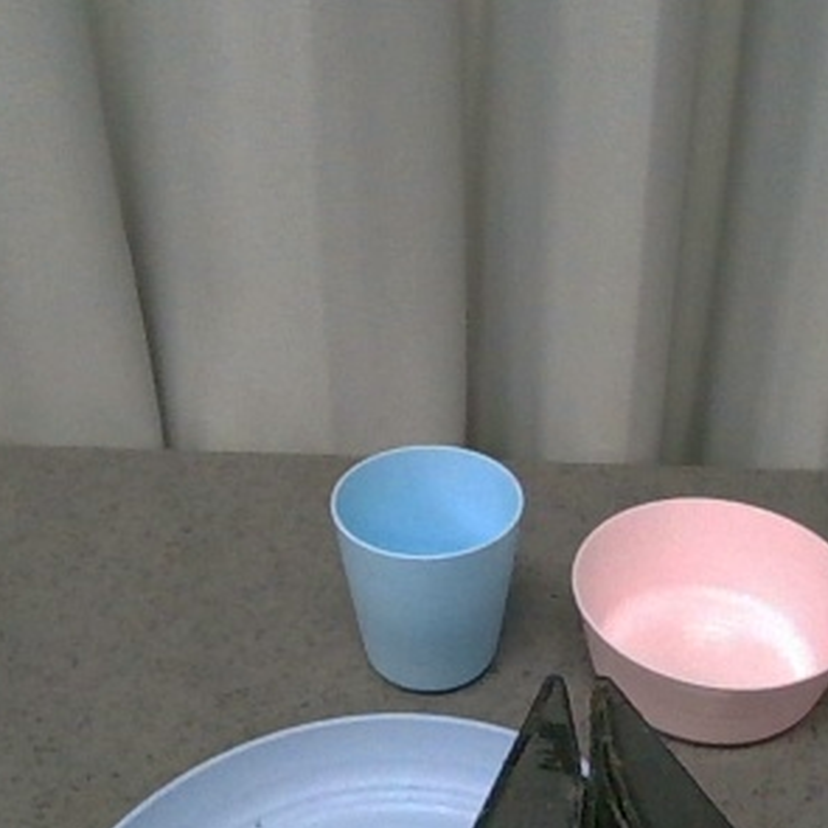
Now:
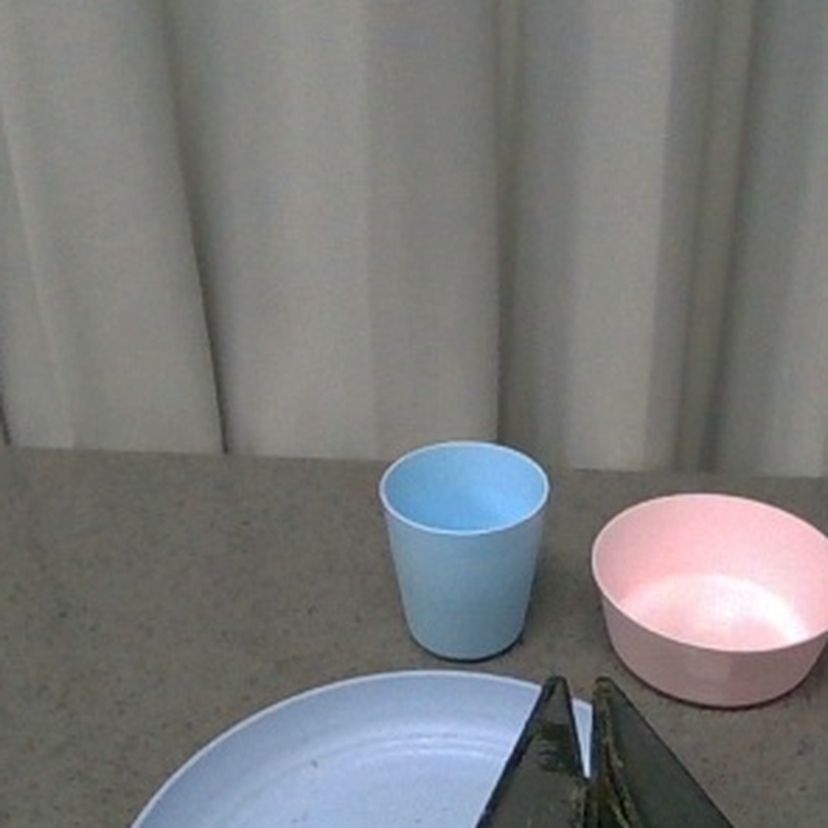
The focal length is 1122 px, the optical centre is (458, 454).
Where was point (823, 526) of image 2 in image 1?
[825, 529]
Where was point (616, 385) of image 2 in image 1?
[596, 372]
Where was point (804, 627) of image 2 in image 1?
[808, 650]
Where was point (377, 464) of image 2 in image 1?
[333, 460]
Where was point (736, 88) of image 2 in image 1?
[731, 39]
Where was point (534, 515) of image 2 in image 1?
[506, 533]
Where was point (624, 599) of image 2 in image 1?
[607, 619]
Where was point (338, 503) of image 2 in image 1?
[289, 505]
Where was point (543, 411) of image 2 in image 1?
[515, 399]
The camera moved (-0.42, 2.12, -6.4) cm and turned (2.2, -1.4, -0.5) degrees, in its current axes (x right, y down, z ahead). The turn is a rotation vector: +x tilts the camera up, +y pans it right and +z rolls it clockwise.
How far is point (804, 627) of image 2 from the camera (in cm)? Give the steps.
Same point in image 1: (808, 650)
Lens distortion: small
Corrected for the turn = (808, 650) rotated by (-2.2, 1.4, 0.5) degrees = (839, 700)
Parallax in y = 700 - 627 = 73 px
Pixels from centre = 700 - 454 = 246 px
Depth = (focal length * move down - pixels from centre * move ahead) / parallax = (1122 * 2.12 - 246 * (-6.4)) / 73 = (2378.64 - (-1574.4)) / 73 = 3953.04 / 73 = 54.2 cm
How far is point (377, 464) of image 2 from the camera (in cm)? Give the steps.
Same point in image 1: (333, 460)
Lens distortion: small
Corrected for the turn = (333, 460) rotated by (-2.2, 1.4, 0.5) degrees = (360, 502)
Parallax in y = 502 - 464 = 38 px
Pixels from centre = 502 - 454 = 48 px
Depth = (focal length * move down - pixels from centre * move ahead) / parallax = (1122 * 2.12 - 48 * (-6.4)) / 38 = (2378.64 - (-307.2)) / 38 = 2685.84 / 38 = 70.7 cm
